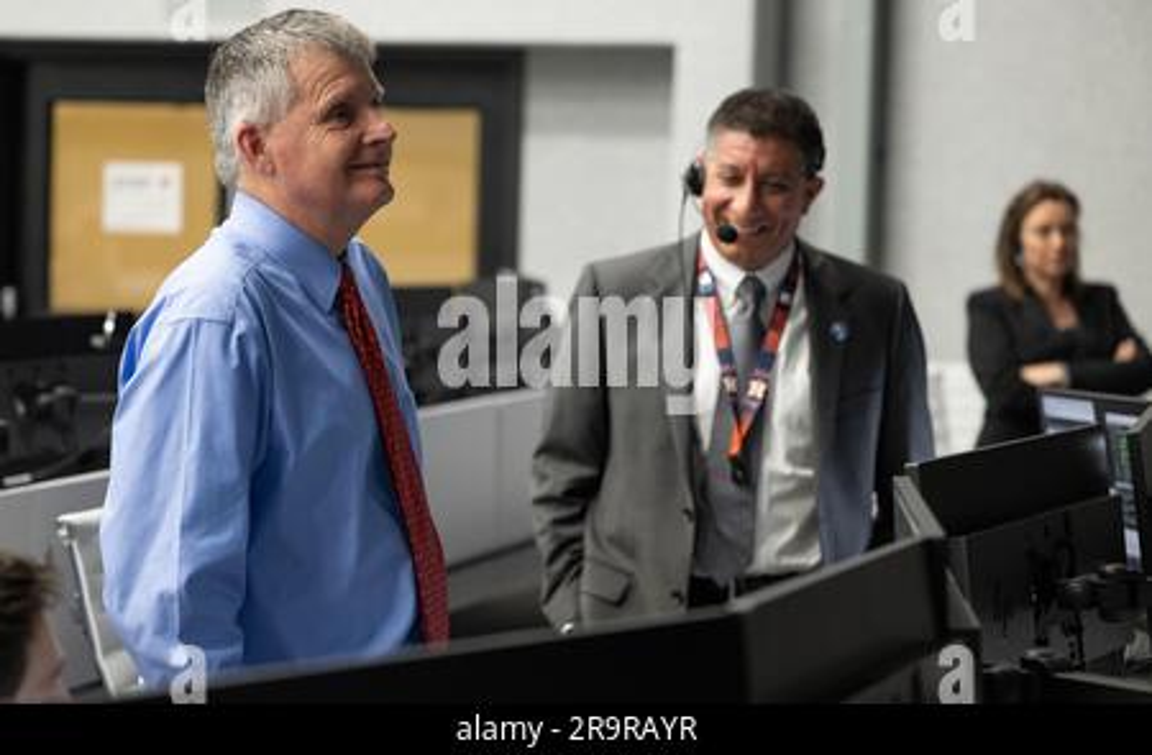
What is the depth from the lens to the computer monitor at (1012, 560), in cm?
467.2
